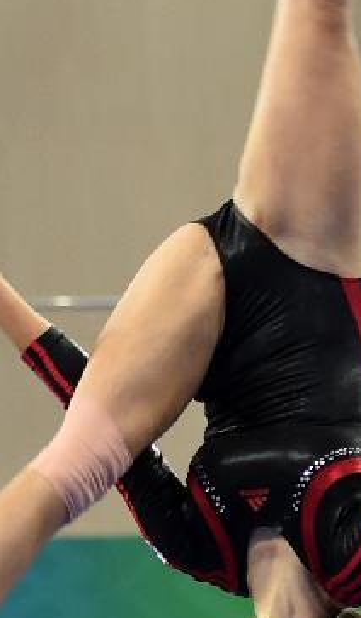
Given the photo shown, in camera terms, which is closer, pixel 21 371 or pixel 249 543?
pixel 249 543

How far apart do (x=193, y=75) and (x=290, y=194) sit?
48.2 ft

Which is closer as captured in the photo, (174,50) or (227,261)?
(227,261)

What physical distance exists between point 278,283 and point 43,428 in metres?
14.1

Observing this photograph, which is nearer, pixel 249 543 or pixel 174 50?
pixel 249 543

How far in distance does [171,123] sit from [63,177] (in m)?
0.70

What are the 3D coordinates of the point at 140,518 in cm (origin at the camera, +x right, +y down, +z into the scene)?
(-8, 40, 802)

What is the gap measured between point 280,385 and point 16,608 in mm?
13345

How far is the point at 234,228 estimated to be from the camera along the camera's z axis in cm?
785

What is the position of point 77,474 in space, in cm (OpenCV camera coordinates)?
(-18, 28, 717)

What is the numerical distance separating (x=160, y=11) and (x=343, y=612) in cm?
1496

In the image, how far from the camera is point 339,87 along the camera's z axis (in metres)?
7.90

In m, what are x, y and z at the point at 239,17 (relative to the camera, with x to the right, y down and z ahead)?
(0.32, -1.58, 22.60)

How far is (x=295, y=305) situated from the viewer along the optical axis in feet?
25.5

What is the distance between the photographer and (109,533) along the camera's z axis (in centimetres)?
2136

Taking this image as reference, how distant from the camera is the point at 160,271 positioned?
7680 mm

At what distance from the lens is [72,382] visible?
8.38 metres

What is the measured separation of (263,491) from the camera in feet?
24.9

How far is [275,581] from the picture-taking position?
7572 millimetres

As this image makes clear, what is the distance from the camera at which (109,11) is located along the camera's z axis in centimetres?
2243

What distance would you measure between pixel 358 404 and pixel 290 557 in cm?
36
